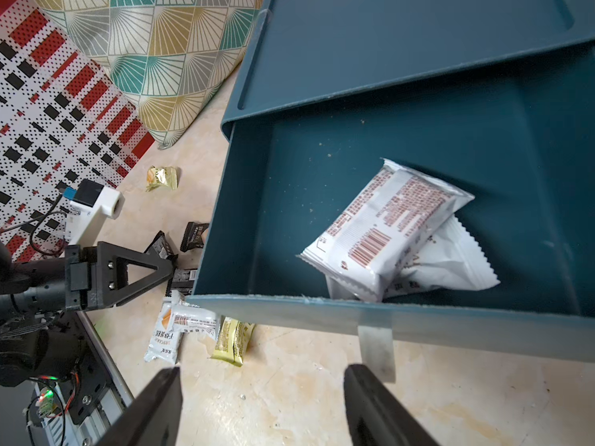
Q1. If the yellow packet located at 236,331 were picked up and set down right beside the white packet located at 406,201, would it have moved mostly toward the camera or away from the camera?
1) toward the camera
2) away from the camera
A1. 1

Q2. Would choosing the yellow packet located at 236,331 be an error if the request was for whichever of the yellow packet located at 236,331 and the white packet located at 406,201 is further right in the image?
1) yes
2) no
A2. 1

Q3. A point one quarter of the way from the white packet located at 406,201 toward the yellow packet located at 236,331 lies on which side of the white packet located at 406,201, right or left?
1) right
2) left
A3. 2

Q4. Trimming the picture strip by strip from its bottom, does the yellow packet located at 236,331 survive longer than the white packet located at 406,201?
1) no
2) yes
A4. 1

